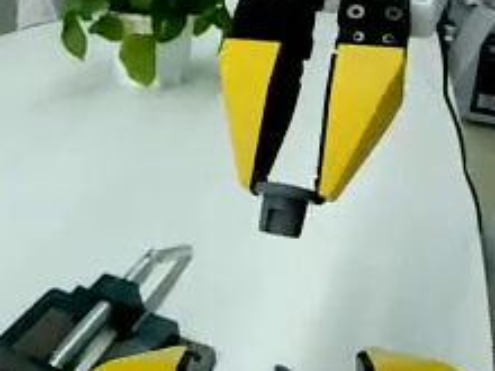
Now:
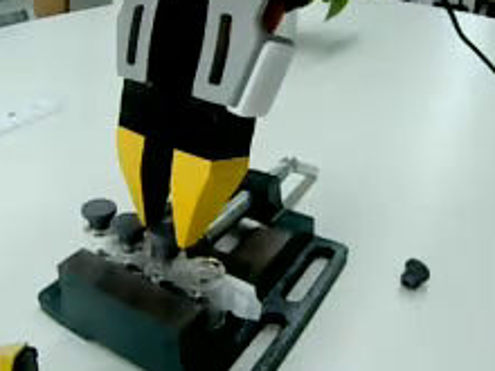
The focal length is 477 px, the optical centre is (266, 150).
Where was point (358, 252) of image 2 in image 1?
[225, 358]
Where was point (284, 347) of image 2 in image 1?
out of view
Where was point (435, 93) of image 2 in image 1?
hidden
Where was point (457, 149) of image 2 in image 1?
[349, 204]
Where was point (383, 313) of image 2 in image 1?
out of view
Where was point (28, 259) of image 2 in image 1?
out of view
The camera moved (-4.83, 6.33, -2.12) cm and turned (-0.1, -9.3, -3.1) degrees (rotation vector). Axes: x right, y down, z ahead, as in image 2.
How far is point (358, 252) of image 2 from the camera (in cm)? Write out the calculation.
Match in image 1: (225, 358)
Lens distortion: too large to triangulate
Estimated depth ≈ 32.0 cm
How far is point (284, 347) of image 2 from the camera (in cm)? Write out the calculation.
Match in image 1: out of view, so can't triangulate
Estimated depth ≈ 23.2 cm
